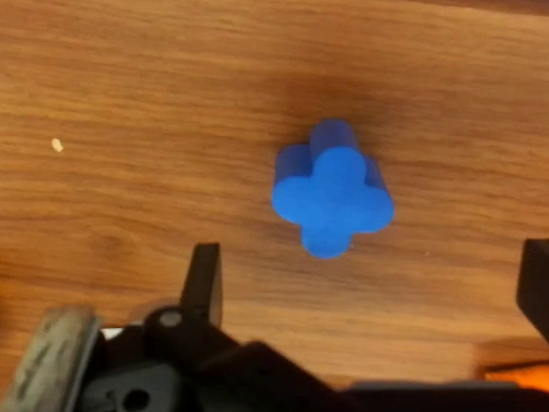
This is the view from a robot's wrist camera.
> I'd like the distance from the camera to the blue four-lobed block seen at (333, 198). Report lengths in cm. Digits only.
19.9
> Which one is deeper in the image, pixel (349, 410) or pixel (261, 146)?
pixel (261, 146)
> Could you estimate how far pixel (481, 170) is from the camera? Report lengths in cm. Digits only.
23.1
> I need the actual distance from pixel (481, 170) to the blue four-lobed block seen at (333, 198), not the on-screen one. Report lengths in cm. Digits only.
7.4
> If I'm looking through this camera, how far away is pixel (529, 16)? Report lengths in cm. Digits only.
20.7
